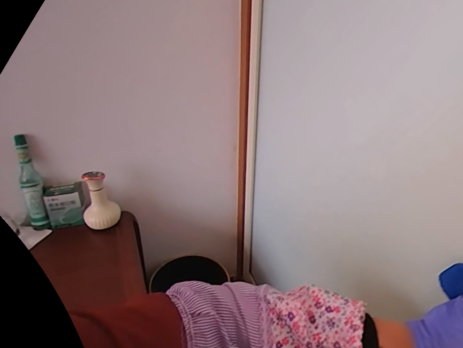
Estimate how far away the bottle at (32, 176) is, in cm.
73.8
